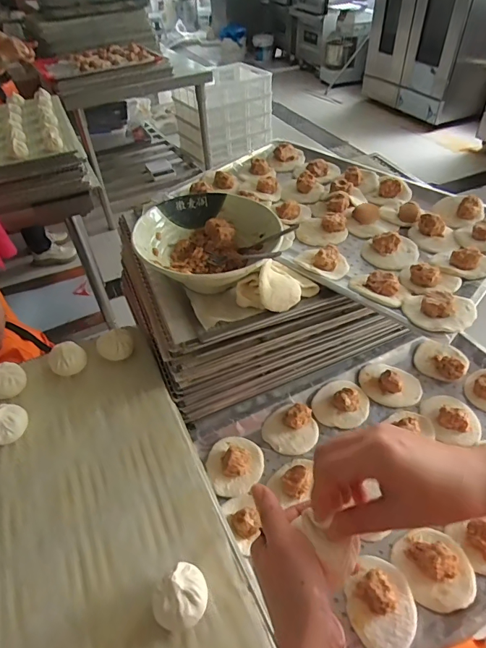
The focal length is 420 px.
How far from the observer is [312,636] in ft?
0.86

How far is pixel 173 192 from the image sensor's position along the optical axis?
794mm

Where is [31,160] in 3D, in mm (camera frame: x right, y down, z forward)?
(-547, -424, 1076)

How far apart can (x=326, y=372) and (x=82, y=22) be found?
1808 mm

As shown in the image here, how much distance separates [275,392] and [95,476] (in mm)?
331

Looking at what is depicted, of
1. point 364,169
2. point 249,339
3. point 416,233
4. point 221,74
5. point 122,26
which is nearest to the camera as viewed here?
point 249,339

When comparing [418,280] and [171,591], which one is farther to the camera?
[418,280]

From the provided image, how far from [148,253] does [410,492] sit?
18.18 inches

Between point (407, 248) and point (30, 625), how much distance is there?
2.328 feet

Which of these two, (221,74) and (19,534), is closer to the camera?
(19,534)

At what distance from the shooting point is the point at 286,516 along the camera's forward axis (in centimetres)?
33.6

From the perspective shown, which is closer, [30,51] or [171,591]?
[171,591]

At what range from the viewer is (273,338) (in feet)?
2.11

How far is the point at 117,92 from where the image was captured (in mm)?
1792

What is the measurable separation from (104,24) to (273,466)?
6.285ft

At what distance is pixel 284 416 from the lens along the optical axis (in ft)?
2.29

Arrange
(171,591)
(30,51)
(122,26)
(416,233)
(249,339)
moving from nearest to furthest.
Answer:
(171,591) → (249,339) → (416,233) → (30,51) → (122,26)

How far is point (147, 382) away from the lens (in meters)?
0.63

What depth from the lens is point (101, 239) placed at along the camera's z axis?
190.7 centimetres

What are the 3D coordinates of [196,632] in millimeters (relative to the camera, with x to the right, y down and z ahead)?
(-47, 308, 415)

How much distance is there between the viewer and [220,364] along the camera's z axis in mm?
632

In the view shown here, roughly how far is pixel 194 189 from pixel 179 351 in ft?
1.17

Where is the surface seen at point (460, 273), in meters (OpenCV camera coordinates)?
(0.331, -0.077, 0.634)
